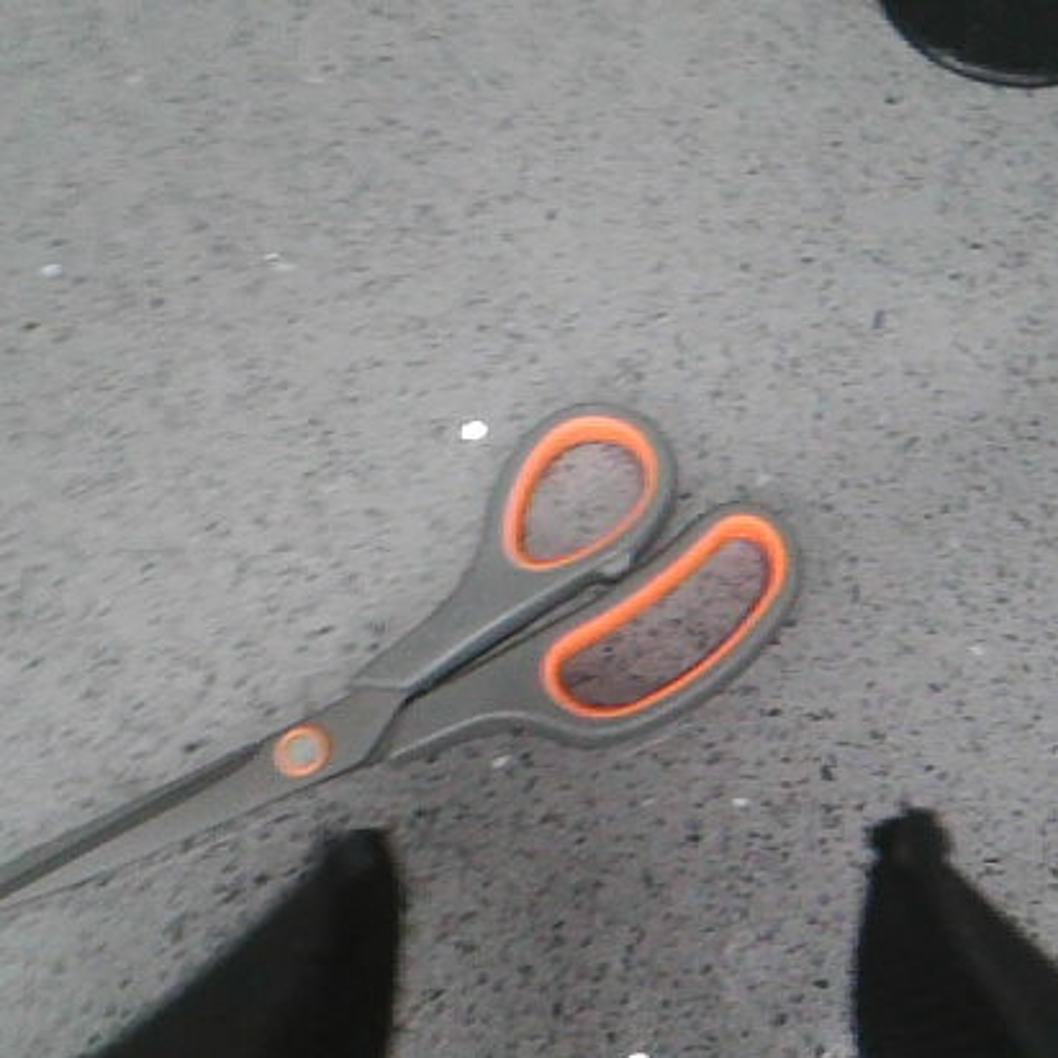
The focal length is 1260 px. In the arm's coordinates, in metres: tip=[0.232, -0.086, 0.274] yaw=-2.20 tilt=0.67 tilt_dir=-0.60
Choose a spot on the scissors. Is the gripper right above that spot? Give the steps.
Scissors: at (473, 668)
Going straight down, the gripper lands at: (622, 956)
Error right in the picture ≈ -0.036 m
Error up in the picture ≈ 0.061 m
Picture right, in the arm's axes = (cos(yaw), sin(yaw)) = (cos(-2.20), sin(-2.20)) = (-0.589, -0.808)
Picture up, in the arm's axes = (-sin(yaw), cos(yaw)) = (0.808, -0.589)
Move = error right × picture right + error up × picture up = -0.036 × (-0.589, -0.808) + 0.061 × (0.808, -0.589) = (0.070, -0.007) m
New position = tip + move = (0.232, -0.086) + (0.070, -0.007) = (0.302, -0.093) m
Distance to move = √(0.070² + (-0.007)²) = 0.070 m
Lined up (within 0.02 m)? 0.070 ≥ 0.02, so no
